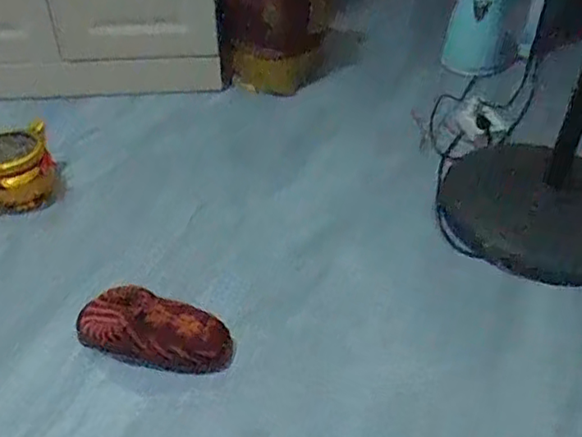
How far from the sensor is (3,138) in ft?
4.140

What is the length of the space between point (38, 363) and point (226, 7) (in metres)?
1.077

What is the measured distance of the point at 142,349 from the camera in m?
0.947

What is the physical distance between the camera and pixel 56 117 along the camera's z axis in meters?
1.686

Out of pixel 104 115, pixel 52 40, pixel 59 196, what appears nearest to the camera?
pixel 59 196

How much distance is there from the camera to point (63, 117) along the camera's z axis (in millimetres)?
1692

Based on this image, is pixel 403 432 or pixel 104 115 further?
pixel 104 115

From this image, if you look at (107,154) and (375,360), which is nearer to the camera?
(375,360)

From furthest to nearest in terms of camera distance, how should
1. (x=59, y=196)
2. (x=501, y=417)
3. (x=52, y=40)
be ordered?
1. (x=52, y=40)
2. (x=59, y=196)
3. (x=501, y=417)

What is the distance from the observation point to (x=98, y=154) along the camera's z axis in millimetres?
1752

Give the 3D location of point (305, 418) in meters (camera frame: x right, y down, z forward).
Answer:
(0.022, 0.290, 0.902)

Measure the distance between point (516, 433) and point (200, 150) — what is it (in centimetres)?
107.1

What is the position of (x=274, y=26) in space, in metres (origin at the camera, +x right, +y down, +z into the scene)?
(-0.041, -0.485, 1.576)

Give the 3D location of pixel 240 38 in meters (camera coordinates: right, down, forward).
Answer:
(-0.136, -0.490, 1.694)

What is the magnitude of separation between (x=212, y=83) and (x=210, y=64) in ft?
0.168

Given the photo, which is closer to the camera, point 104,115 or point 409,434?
point 409,434

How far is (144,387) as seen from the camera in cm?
92.7

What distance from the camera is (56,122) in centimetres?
169.0

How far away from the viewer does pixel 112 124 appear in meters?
1.751

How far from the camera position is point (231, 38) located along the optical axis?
173.6 centimetres

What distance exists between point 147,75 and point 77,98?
0.196 meters

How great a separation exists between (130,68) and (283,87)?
16.51 inches

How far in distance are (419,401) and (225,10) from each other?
1204mm
